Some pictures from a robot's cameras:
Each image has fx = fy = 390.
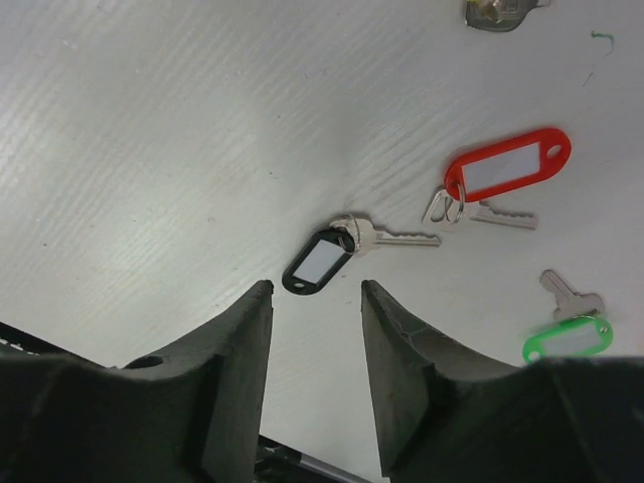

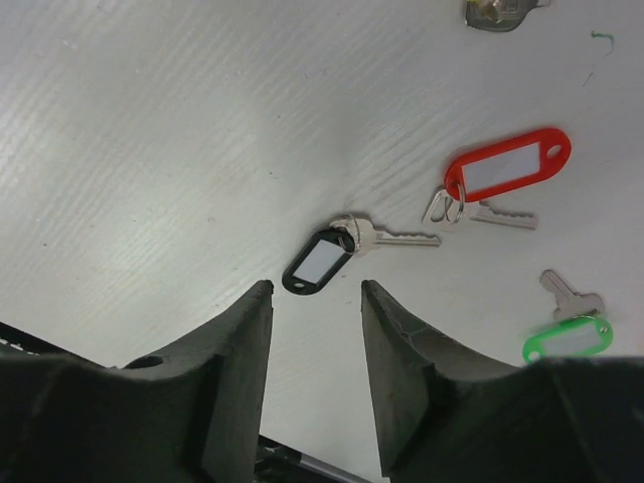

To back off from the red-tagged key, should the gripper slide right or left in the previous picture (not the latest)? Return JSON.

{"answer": "left"}

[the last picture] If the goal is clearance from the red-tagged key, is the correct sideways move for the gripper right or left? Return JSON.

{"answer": "left"}

